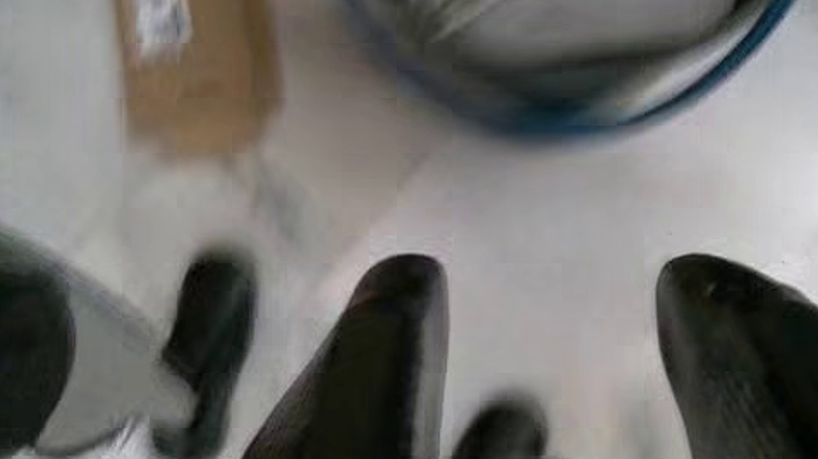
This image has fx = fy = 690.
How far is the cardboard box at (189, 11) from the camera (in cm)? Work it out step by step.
Real span ≈ 14.4 cm
Edge pixels: (117, 21), (267, 2)
Span in pixels = sqrt((267 - 117)^2 + (21 - 2)^2) = 151 px
Depth = focal length * real span / span in pixels = 690 * 14.4 / 151 = 65.8 cm
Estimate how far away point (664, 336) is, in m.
0.101
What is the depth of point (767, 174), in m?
0.621
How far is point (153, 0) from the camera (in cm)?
64.8
